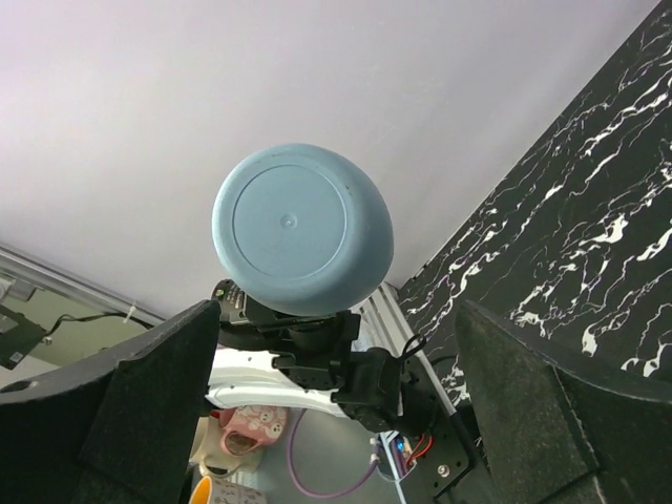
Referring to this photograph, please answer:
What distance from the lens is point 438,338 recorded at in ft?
2.05

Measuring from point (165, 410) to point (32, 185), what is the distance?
0.69 m

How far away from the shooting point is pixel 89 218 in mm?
666

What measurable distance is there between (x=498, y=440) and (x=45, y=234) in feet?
2.53

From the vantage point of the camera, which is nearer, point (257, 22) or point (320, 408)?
point (320, 408)

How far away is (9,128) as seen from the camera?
1.927 ft

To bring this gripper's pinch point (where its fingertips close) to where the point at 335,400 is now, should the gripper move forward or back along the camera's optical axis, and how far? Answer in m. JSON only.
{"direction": "forward", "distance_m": 0.321}

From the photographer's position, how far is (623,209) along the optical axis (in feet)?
1.59

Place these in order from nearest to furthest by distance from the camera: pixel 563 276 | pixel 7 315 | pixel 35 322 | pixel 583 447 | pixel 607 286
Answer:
pixel 583 447 < pixel 607 286 < pixel 563 276 < pixel 7 315 < pixel 35 322

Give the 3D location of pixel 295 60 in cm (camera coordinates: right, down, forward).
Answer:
(-6.7, -29.4, 61.3)

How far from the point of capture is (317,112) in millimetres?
653

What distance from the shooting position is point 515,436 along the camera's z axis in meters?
0.10

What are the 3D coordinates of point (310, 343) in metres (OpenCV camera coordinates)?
(-0.027, 0.079, 0.375)

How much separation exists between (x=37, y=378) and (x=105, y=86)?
633mm

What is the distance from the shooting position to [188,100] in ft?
2.00

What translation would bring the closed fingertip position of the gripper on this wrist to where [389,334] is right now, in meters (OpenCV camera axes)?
(0.088, 0.118, 0.577)

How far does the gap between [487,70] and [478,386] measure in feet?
2.21

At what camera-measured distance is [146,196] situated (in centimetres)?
66.6

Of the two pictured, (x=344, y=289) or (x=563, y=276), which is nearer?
(x=344, y=289)

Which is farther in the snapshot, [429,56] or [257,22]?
[429,56]

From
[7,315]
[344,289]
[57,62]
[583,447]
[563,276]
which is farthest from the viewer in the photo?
[7,315]

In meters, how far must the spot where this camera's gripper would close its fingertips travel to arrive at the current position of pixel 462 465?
0.42

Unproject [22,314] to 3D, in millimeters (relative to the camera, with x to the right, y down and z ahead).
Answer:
(-551, 101, 705)

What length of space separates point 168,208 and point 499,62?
59.3 cm

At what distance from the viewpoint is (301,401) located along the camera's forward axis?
509 mm

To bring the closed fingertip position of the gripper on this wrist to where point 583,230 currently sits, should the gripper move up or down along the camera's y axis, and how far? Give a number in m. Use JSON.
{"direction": "up", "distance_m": 0.052}

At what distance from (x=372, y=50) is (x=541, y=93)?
0.998 feet
